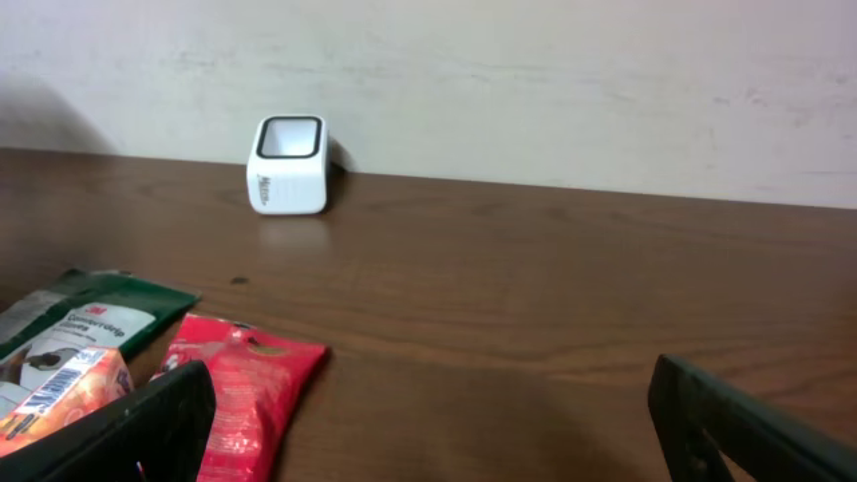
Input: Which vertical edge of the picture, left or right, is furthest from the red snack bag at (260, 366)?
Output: right
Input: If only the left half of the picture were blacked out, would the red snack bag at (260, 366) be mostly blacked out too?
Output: yes
